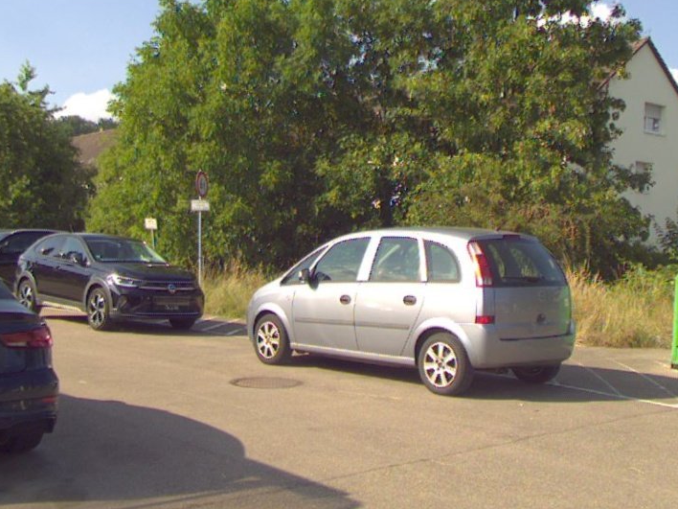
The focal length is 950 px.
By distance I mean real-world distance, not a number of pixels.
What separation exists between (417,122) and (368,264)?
1990 cm

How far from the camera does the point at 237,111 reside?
30.0 meters

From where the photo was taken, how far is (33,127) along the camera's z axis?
4187 cm

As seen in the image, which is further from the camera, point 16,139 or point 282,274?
point 16,139

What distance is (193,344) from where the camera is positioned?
12.7 metres

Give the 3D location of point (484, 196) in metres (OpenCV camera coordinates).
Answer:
(3.13, -1.21, 21.06)

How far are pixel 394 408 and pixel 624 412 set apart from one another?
2059 mm

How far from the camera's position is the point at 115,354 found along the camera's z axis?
11.4 m

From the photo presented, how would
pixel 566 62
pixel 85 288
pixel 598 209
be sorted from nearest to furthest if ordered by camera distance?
pixel 85 288 → pixel 598 209 → pixel 566 62

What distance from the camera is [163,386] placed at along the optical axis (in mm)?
9082

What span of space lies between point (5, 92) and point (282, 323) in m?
31.6

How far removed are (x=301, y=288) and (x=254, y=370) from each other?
3.64ft

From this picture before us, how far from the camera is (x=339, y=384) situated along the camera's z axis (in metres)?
9.46

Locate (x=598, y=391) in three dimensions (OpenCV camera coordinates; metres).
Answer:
(2.54, 1.30, 9.61)

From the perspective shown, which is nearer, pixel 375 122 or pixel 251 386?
pixel 251 386

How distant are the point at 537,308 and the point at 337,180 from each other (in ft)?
59.1

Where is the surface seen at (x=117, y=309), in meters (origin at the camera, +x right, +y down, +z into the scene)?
(-3.37, 0.79, 14.17)

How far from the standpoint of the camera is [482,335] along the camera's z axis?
9051mm

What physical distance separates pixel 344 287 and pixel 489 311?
1976 millimetres

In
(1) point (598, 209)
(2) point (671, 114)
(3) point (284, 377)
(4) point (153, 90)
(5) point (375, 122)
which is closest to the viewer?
(3) point (284, 377)

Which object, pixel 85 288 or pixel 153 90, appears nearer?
pixel 85 288

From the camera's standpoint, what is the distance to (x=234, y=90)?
27492 millimetres

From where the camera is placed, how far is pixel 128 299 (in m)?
14.2
